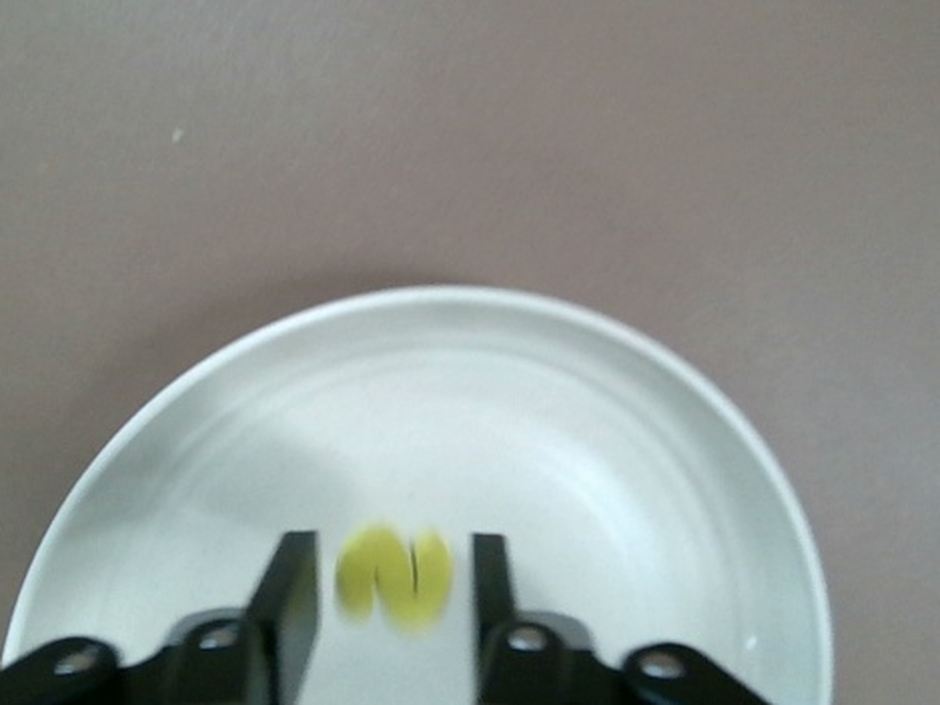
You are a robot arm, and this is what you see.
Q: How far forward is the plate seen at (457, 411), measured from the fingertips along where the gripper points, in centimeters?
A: 4.1 centimeters.
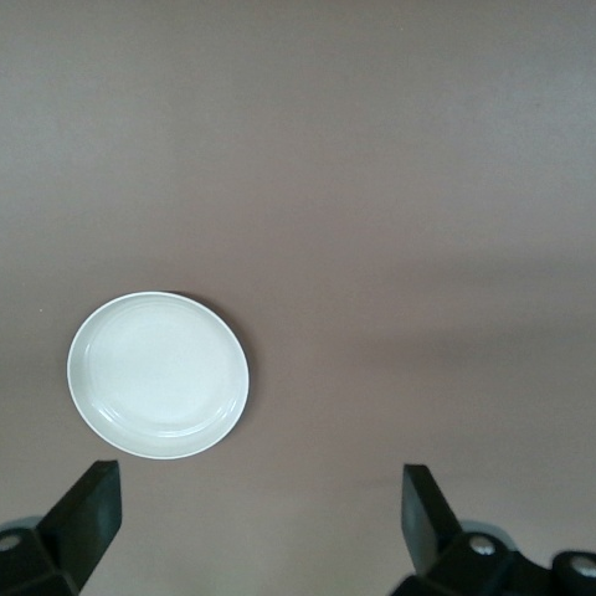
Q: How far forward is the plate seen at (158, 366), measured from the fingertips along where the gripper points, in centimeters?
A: 38.1 centimeters.
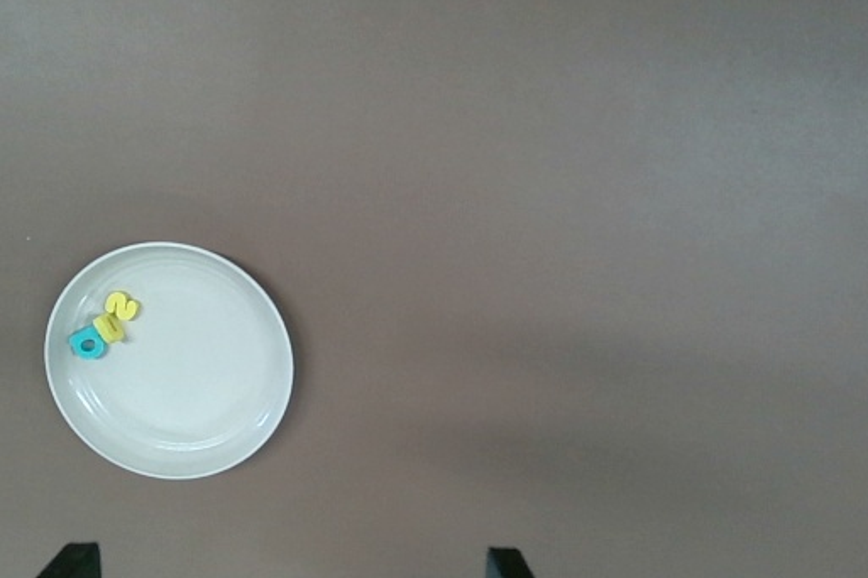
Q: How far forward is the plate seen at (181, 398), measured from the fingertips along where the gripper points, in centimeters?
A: 38.7 centimeters.
